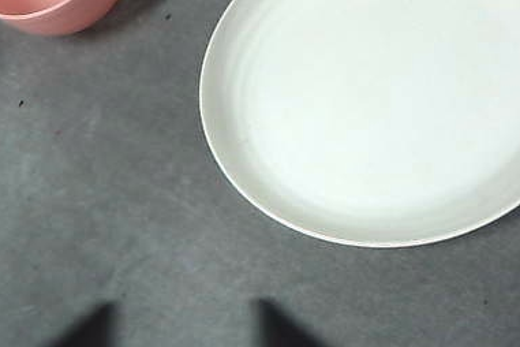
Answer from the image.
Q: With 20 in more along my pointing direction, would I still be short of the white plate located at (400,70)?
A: no
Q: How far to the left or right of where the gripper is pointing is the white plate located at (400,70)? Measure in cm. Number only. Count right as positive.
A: +12.3
